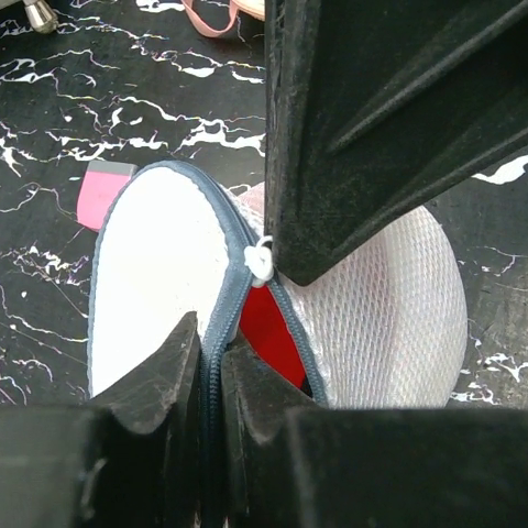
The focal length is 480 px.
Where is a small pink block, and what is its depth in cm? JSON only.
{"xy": [103, 184], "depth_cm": 35.2}
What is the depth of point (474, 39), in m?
0.085
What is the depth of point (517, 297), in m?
0.272
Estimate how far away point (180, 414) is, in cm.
7.9
